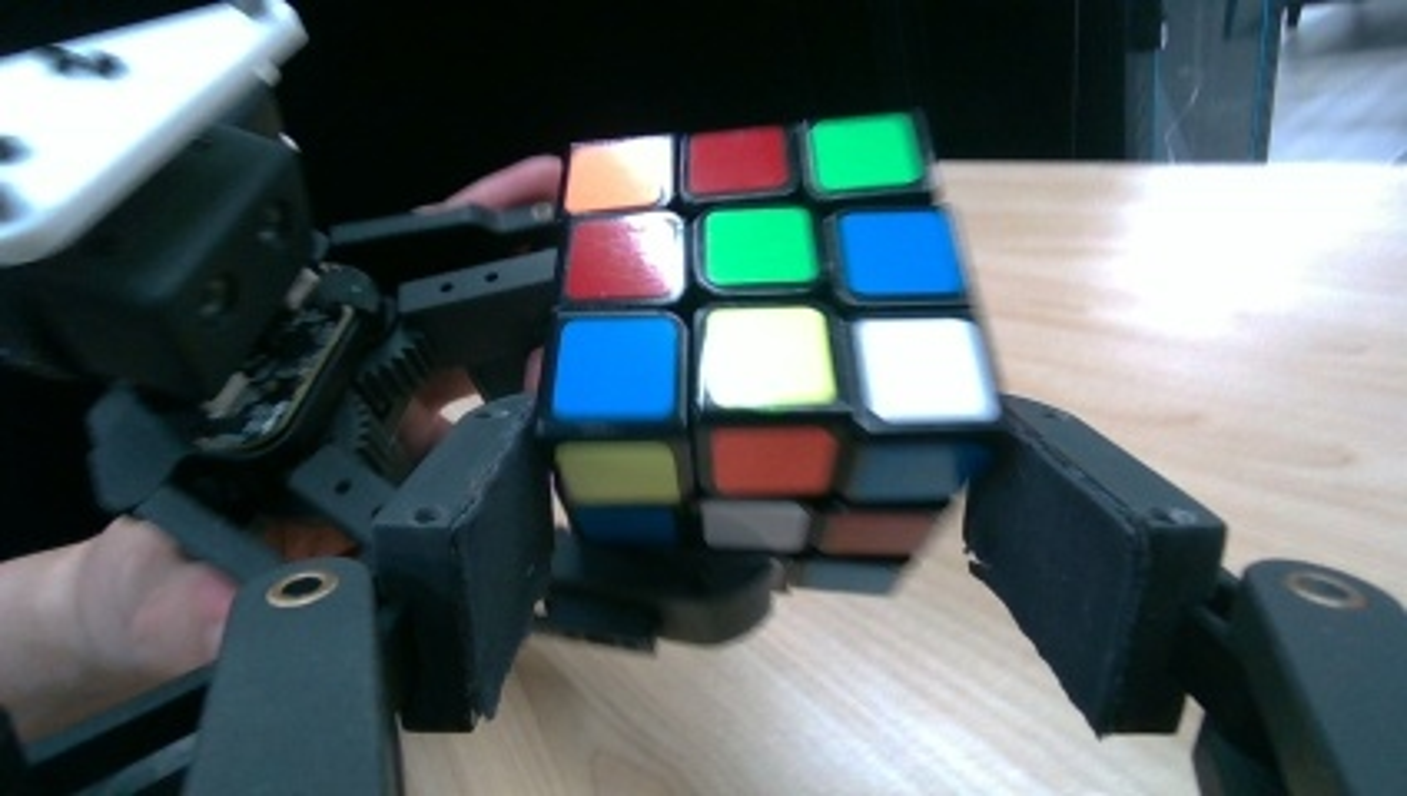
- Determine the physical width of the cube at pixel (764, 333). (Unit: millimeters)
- Approximately 55 mm.
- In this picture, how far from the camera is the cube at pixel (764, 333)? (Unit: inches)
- Approximately 3.9 in.
